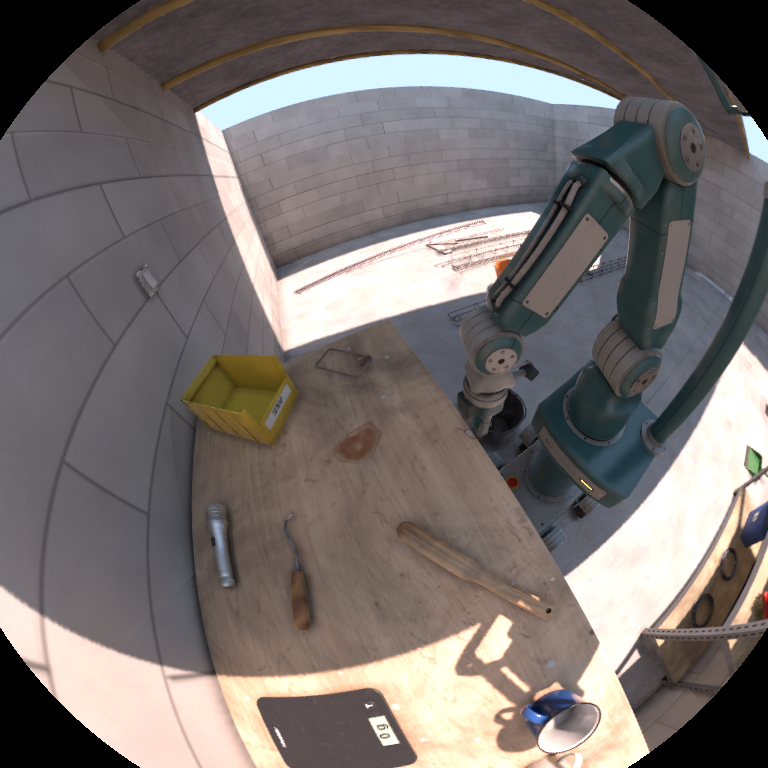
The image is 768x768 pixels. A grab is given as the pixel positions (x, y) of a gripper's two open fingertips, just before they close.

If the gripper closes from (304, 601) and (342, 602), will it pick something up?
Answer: No

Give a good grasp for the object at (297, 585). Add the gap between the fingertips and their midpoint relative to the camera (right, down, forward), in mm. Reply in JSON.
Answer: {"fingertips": [[284, 604], [324, 610]], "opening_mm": 71, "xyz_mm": [-124, 348, 313]}

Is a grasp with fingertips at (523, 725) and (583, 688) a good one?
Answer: Yes

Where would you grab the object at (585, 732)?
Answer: [[526, 727], [587, 694]]

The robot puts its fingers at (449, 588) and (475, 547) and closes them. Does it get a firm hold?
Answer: Yes

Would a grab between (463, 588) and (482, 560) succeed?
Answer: Yes

